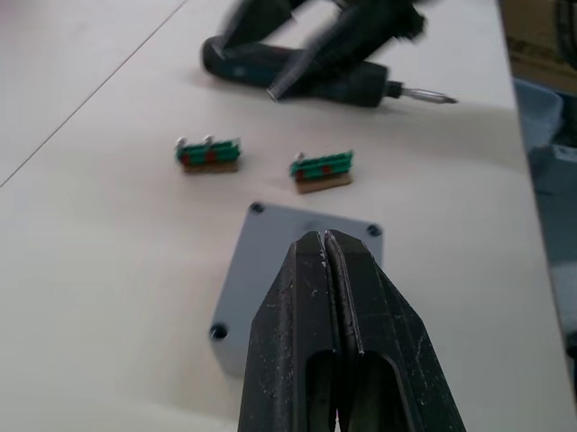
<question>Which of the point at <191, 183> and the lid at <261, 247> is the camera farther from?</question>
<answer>The point at <191, 183> is farther.</answer>
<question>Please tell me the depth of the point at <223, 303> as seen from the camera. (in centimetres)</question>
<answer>It's roughly 15 centimetres from the lens.</answer>
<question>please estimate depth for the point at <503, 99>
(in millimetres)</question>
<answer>Its depth is about 352 millimetres.</answer>
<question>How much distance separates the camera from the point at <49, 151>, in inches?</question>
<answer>I'd say 11 inches.</answer>
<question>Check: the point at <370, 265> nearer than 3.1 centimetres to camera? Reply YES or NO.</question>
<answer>NO</answer>
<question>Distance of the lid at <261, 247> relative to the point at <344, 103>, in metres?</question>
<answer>~0.21 metres</answer>
